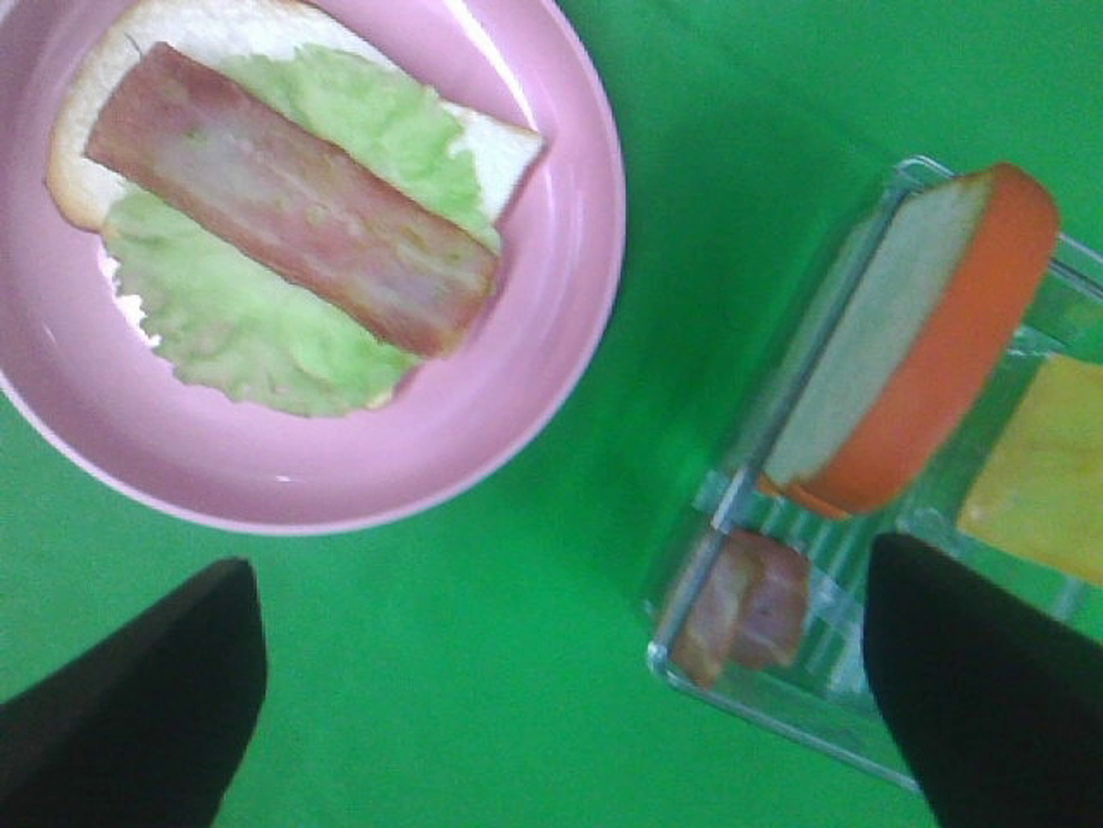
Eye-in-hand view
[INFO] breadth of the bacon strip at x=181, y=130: 1.7 in
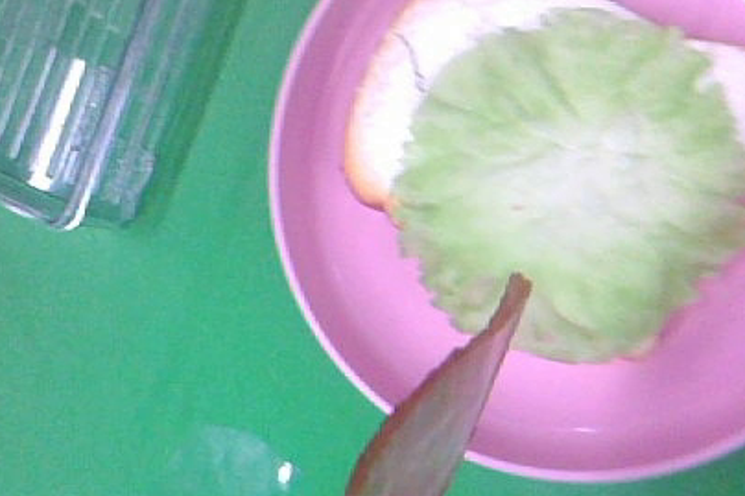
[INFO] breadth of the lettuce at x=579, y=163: 4.6 in
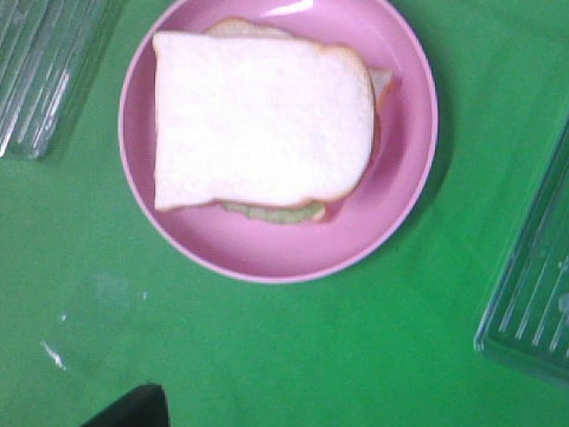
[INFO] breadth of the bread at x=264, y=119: 5.0 in
